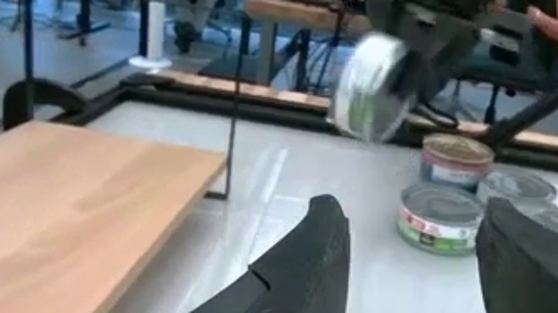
> What's the camera depth reading for the surface at (77, 223)?
42.3cm
> Can you tell how far the surface at (419, 29) is from the camera?
42.5cm
> The surface at (470, 282) vs the surface at (114, 256): is the first one nearer the camera? Yes or no?
no
> The surface at (262, 216) — depth?
54.8cm
> Q: distance between the surface at (195, 283) and the surface at (173, 99)?
42.3cm
